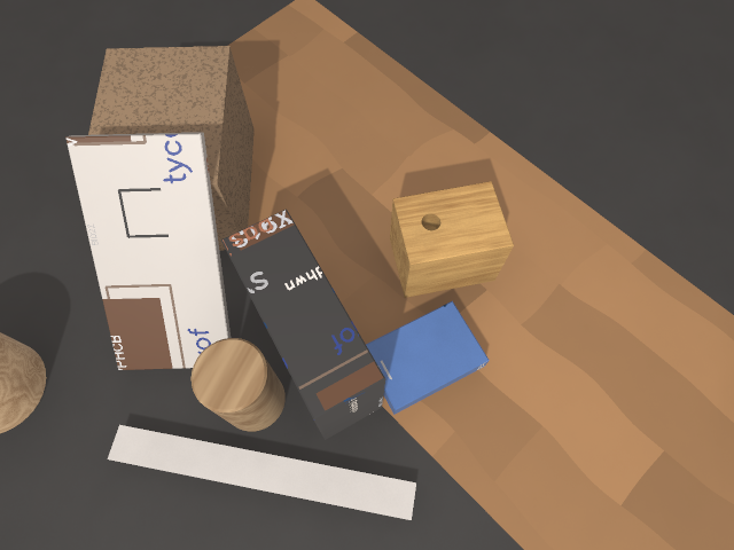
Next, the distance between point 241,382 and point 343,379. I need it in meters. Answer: 0.052
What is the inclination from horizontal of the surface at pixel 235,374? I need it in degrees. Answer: 0
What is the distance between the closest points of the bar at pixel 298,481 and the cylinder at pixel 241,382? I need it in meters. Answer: 0.011
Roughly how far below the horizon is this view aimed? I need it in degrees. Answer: 66
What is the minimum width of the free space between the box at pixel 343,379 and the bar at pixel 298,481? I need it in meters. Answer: 0.014
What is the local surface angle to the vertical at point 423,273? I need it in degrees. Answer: 0
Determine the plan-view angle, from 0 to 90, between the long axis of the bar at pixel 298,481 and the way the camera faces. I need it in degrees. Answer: 80
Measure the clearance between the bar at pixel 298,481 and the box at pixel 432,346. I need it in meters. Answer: 0.036
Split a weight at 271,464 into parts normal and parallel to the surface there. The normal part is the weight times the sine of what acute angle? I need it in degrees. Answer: 90
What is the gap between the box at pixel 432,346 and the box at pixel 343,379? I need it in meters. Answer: 0.004
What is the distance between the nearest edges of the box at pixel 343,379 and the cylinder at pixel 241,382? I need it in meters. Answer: 0.008
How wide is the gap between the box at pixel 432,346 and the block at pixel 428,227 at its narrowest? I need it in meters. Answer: 0.014
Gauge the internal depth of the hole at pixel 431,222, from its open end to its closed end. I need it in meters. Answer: 0.013
